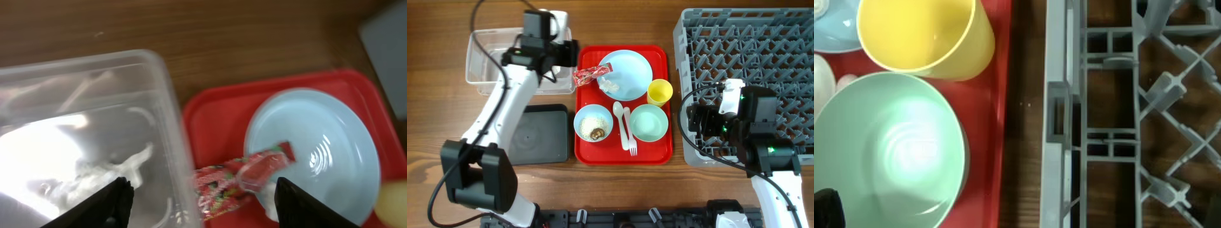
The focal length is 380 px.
The distance from the fingertips to the rack seen at (1216, 36) is 9 inches.
